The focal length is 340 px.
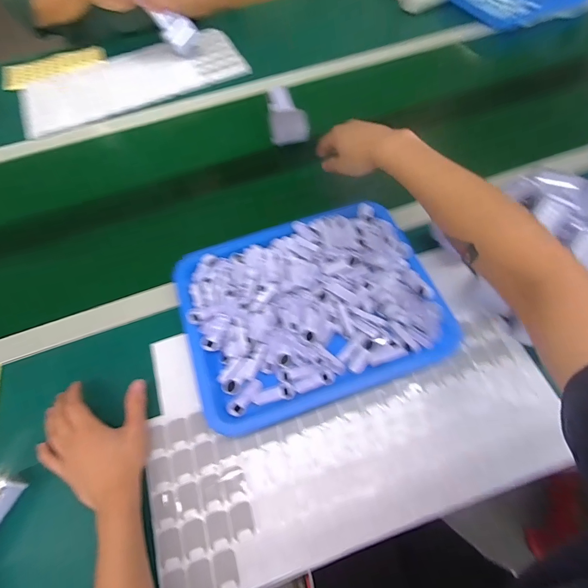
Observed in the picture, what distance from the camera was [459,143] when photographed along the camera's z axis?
794 mm

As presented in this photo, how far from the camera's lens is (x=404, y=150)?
373 millimetres

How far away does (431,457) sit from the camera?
0.39 m

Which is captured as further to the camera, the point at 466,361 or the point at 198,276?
the point at 198,276

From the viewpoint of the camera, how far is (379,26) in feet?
3.31

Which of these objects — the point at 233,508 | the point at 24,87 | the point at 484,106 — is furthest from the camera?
the point at 484,106

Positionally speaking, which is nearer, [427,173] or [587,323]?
[587,323]

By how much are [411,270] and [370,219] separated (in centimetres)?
9.8

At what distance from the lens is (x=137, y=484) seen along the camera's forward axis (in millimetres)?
368

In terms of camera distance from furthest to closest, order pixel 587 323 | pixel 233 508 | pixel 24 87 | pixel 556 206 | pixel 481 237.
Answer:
1. pixel 24 87
2. pixel 556 206
3. pixel 233 508
4. pixel 481 237
5. pixel 587 323

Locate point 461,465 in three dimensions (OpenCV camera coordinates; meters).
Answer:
(0.189, 0.193, 0.382)

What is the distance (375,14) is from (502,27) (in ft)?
1.19

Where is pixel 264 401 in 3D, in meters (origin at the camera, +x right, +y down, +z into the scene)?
(-0.037, 0.133, 0.421)

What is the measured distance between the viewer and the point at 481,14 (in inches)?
33.14

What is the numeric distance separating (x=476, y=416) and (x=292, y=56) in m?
1.18

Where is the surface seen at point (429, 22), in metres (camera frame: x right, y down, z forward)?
(0.373, -0.746, 0.932)

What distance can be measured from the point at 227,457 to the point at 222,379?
8.9 centimetres

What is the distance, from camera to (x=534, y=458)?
0.37 meters

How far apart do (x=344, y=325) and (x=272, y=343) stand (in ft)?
0.32

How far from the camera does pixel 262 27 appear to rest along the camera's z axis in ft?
3.44

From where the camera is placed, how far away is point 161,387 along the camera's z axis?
1.462 feet

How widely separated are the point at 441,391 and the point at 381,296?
0.14 meters

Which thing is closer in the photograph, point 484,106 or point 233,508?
point 233,508
